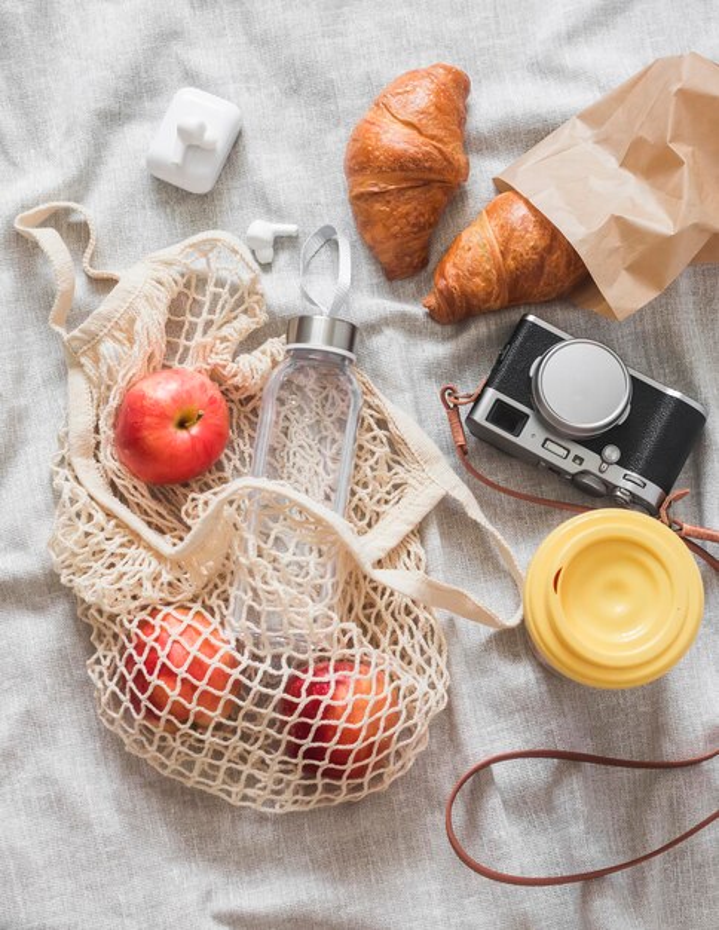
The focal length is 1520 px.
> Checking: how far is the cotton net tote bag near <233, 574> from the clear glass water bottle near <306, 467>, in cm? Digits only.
8.2
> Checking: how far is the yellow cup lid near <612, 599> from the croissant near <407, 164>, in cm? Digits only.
30.0
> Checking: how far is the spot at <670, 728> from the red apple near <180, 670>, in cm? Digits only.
32.3
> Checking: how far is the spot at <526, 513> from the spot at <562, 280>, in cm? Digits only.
15.4
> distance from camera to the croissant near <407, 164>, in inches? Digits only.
37.3
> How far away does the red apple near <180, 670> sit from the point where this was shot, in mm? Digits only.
911
